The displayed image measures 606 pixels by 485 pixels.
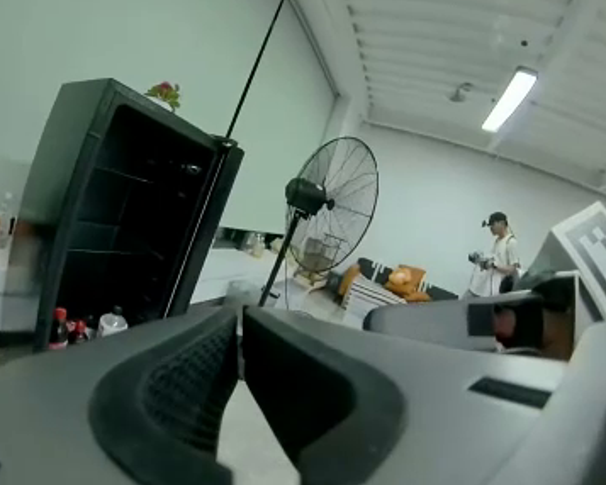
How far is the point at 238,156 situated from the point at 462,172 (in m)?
3.856

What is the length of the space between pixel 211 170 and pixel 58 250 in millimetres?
425

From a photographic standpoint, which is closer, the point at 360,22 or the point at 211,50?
the point at 211,50

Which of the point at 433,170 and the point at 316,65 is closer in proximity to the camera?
the point at 316,65

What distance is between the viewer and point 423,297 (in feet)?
10.995

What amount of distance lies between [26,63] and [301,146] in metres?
2.459

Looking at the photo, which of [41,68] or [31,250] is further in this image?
[41,68]

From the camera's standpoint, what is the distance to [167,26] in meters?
0.806

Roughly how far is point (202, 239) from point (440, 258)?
3648mm

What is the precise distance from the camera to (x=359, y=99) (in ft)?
10.712

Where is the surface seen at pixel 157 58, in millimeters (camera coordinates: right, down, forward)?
(-647, -850, 850)

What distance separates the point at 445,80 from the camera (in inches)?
99.75

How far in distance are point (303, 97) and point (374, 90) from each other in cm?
158.0

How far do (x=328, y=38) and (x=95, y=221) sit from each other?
2513mm

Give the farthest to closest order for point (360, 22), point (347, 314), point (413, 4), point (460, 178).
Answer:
point (460, 178) → point (347, 314) → point (360, 22) → point (413, 4)

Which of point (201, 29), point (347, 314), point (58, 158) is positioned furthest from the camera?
point (347, 314)

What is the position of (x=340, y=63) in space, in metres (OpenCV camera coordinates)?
(0.501, -1.883, 2.388)

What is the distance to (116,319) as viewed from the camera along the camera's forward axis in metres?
0.621

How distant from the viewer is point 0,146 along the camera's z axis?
442 mm

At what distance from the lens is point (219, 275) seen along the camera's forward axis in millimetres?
1813

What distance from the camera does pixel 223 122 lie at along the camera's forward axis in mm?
1459

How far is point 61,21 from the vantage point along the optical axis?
1.367 feet

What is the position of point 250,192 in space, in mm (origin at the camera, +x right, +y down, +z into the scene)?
(-435, -417, 2096)
